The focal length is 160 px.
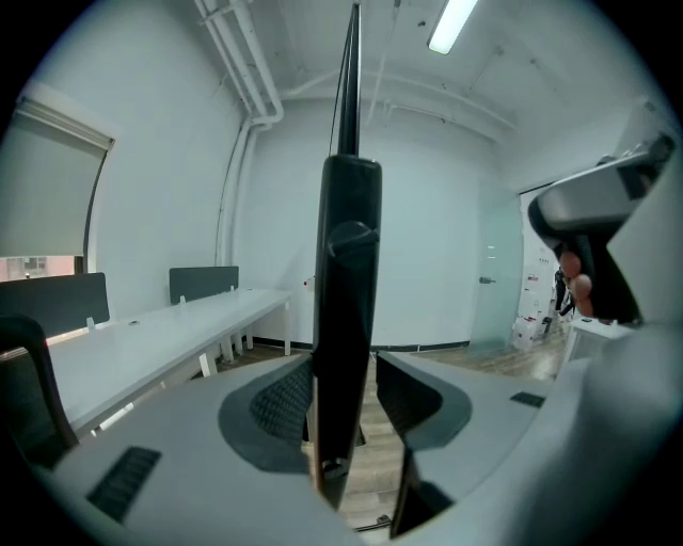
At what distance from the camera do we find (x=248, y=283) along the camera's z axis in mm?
1684

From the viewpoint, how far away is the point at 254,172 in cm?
160.3

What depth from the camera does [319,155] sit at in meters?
1.633

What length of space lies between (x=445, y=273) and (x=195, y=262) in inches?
101.27

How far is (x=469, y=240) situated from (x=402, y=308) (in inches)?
48.63

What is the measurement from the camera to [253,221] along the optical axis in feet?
5.392

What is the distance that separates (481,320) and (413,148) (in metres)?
2.304

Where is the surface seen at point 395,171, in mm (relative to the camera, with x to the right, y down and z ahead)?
(623, -1220, 1669)

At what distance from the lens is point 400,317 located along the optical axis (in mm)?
1789

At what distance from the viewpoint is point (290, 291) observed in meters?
1.721

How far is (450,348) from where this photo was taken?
182.1cm

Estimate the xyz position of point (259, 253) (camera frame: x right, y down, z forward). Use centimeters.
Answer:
(-92.3, -23.1, 167.4)

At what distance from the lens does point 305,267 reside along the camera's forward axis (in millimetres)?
1713

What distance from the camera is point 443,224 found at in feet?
5.622

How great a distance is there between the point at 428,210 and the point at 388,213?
1.641 feet

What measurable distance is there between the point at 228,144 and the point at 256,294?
1.565 m

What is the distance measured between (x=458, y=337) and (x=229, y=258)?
2.961 meters

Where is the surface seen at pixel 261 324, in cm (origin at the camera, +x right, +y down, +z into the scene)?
(-98.2, 62.0, 179.7)
